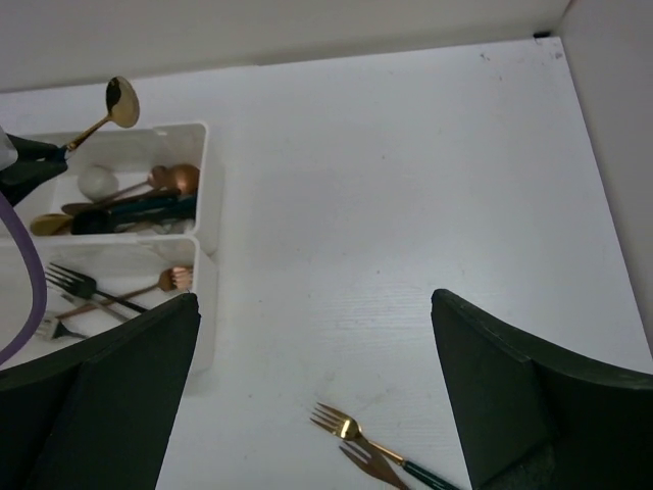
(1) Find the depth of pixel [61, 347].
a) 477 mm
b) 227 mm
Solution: a) 477 mm
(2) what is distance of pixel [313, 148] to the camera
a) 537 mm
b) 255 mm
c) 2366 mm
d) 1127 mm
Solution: a) 537 mm
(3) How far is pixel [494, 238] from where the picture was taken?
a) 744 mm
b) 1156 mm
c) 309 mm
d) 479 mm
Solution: d) 479 mm
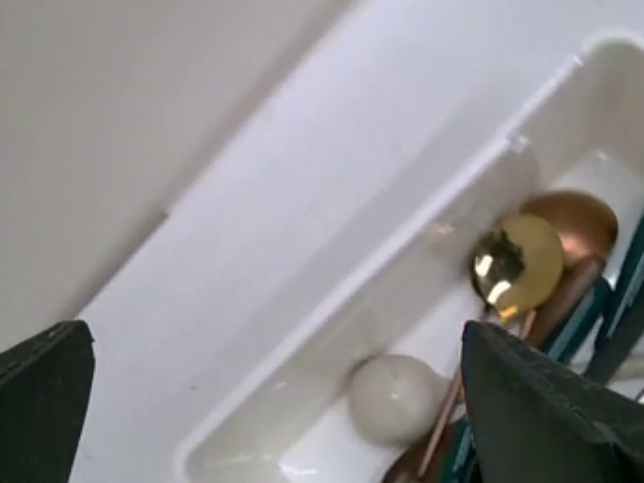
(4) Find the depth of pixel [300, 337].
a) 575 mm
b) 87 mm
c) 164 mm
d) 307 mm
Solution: d) 307 mm
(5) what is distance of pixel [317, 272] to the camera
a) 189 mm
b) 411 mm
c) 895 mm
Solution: b) 411 mm
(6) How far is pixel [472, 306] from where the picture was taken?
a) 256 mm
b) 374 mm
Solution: b) 374 mm
